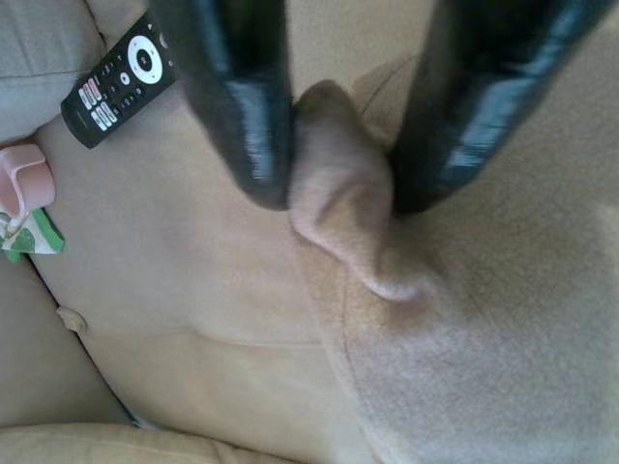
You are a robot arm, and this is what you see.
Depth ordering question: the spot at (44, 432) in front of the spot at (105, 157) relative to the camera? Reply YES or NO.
NO

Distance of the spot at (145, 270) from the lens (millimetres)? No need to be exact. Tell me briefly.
Approximately 392 millimetres.

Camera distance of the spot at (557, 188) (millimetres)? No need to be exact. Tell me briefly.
93 millimetres from the camera.

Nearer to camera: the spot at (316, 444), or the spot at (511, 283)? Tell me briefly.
The spot at (511, 283), I think.

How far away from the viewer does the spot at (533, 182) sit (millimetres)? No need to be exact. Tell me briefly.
Estimated at 93 millimetres.

